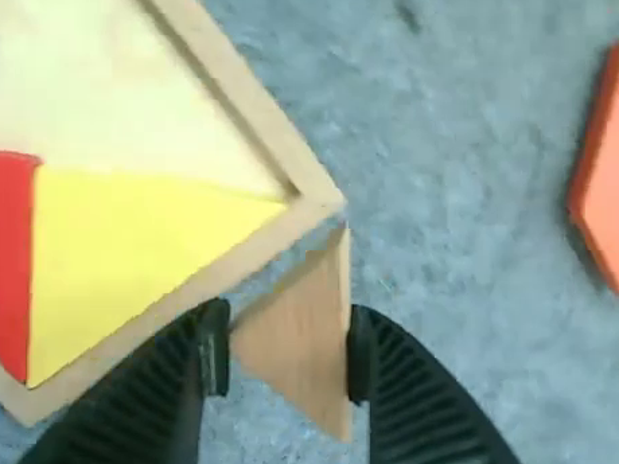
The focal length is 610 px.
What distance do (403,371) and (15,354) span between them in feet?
0.41

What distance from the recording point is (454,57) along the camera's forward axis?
0.17 m

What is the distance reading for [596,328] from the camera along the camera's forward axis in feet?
0.67

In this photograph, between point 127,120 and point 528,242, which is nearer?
point 127,120

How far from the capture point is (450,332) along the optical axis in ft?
0.65

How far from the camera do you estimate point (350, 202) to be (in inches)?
7.18

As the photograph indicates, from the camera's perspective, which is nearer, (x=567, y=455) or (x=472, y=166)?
(x=472, y=166)

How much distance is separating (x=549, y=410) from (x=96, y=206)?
0.531 ft

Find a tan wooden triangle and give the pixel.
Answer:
(303,355)

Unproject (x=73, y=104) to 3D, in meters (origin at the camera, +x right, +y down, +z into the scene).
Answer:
(-0.064, -0.035, 0.164)

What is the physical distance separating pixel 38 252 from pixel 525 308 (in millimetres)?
149

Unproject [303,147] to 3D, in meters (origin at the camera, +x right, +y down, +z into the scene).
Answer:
(-0.002, -0.023, 0.167)

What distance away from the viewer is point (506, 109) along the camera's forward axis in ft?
0.59

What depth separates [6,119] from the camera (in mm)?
163

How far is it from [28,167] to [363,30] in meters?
0.10

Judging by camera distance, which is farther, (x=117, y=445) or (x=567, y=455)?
(x=567, y=455)

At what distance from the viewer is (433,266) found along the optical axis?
7.52 inches

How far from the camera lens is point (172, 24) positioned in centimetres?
16.0
